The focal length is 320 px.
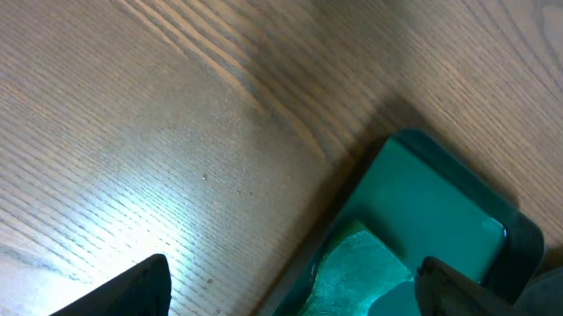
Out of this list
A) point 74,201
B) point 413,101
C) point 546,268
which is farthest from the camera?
point 546,268

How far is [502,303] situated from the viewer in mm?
63

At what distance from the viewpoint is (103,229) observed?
24.5cm

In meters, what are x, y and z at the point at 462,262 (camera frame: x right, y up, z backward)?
(0.176, -0.101, -0.298)

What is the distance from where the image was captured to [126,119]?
244mm

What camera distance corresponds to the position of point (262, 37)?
0.851 feet

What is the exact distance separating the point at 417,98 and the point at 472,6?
105mm

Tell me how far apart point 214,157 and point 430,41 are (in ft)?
0.72

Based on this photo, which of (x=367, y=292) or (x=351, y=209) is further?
(x=351, y=209)

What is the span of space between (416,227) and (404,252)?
26 millimetres

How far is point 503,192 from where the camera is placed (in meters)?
0.31

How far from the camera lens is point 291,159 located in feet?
0.88

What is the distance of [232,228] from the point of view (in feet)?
0.86

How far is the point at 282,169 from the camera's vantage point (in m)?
0.27

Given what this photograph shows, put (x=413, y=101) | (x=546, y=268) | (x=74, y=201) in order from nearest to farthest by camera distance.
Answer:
(x=74, y=201)
(x=413, y=101)
(x=546, y=268)

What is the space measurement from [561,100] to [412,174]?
0.615ft

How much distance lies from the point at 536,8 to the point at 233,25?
29.8 cm

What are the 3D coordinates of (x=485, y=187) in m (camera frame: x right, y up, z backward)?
(0.177, -0.025, -0.265)

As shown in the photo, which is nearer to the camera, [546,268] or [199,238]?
[199,238]

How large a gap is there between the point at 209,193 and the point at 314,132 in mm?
100

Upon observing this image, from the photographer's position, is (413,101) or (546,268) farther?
(546,268)

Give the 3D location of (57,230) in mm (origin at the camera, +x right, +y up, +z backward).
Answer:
(-167, -54, -239)

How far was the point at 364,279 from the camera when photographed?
0.25 meters
